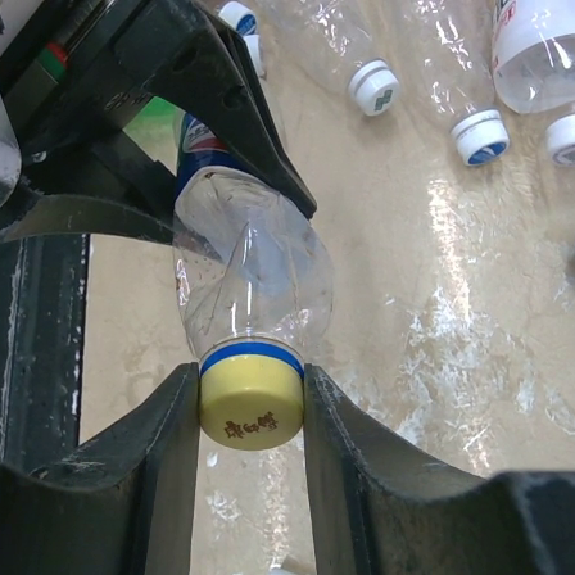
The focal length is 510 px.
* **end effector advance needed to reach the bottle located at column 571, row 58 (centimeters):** 22
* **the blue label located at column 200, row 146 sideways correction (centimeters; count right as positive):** -2
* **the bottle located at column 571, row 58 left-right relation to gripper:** right
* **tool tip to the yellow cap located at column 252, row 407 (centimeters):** 2
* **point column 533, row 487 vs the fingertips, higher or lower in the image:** lower
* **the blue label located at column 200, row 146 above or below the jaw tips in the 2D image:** above
